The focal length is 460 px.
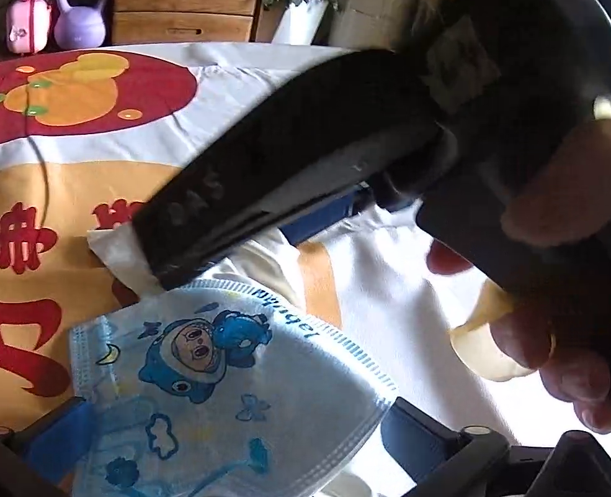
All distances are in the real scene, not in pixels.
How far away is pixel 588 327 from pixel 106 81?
40.6 cm

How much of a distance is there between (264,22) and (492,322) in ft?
5.65

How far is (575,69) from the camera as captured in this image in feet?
0.24

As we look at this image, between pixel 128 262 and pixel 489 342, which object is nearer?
pixel 489 342

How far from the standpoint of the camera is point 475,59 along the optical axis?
3.25 inches

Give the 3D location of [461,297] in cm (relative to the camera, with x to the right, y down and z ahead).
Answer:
(8.7, 2.5, 24.8)

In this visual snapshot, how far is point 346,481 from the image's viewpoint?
5.68 inches

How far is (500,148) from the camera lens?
0.316 ft

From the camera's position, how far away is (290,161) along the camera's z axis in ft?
0.32

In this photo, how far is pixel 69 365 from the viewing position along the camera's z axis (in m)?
0.16

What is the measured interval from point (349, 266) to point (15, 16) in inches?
60.10

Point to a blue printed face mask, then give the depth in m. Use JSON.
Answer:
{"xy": [229, 374], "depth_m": 0.146}

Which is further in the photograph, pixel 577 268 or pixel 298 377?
pixel 298 377

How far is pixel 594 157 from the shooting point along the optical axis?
3.19 inches

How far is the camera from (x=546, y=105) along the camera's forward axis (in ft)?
0.27

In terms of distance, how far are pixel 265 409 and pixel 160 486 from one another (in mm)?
42

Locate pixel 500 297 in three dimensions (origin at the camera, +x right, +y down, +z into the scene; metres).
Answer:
(0.056, 0.013, 0.124)

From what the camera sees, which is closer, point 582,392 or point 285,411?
point 582,392
